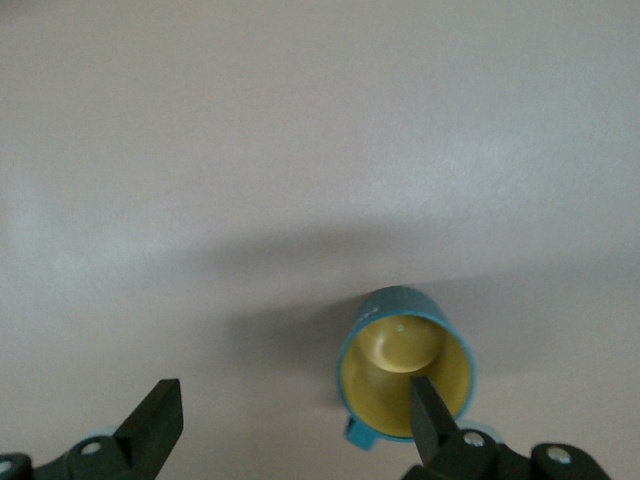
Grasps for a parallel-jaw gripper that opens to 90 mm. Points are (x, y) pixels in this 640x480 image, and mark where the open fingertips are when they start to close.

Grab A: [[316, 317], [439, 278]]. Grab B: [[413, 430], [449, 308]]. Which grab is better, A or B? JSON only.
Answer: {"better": "B", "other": "slips"}

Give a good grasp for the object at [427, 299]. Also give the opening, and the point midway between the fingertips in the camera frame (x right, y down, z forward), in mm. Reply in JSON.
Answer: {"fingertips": [[339, 321], [410, 427]], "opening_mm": 89, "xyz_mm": [36, 92, 268]}

